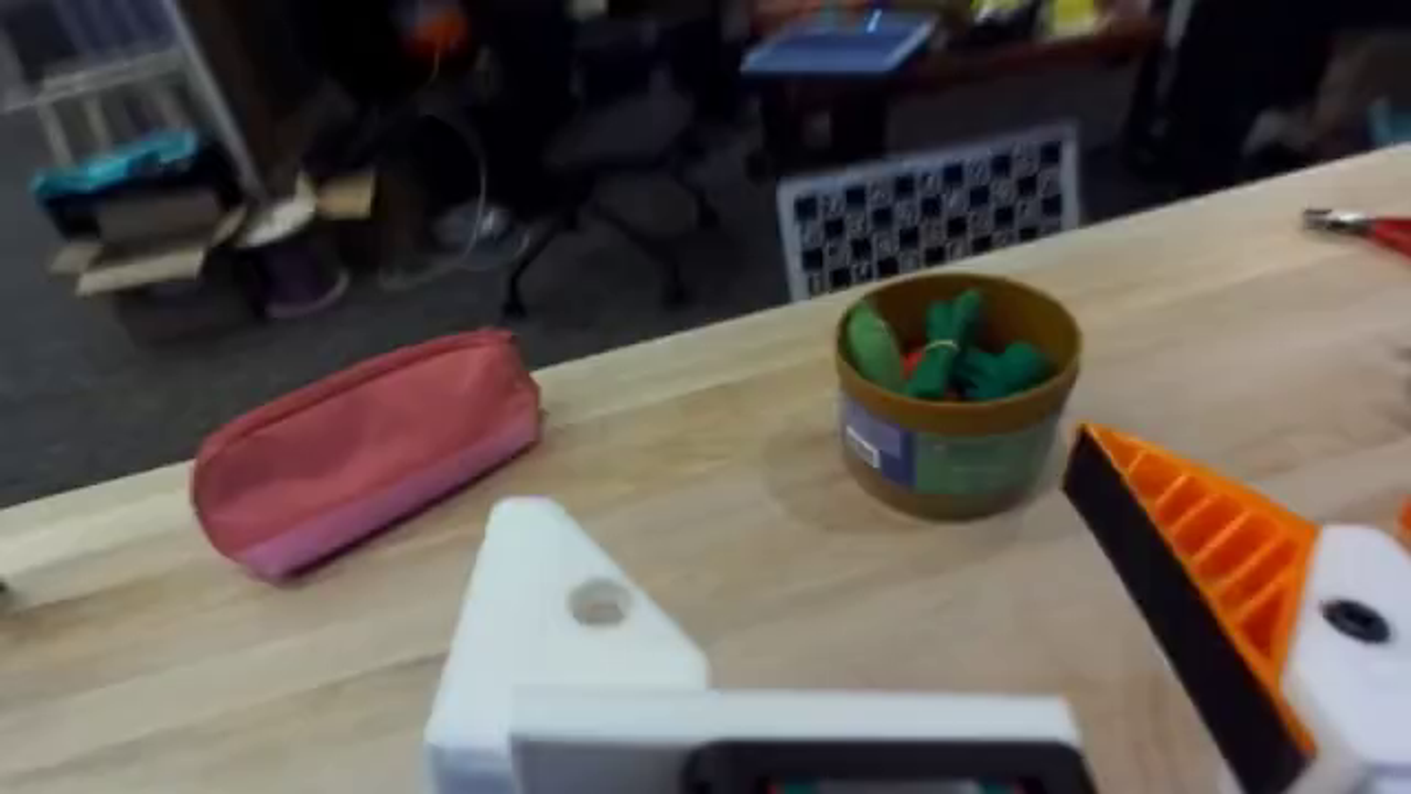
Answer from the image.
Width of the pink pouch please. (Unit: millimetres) 112mm
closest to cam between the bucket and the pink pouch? The bucket
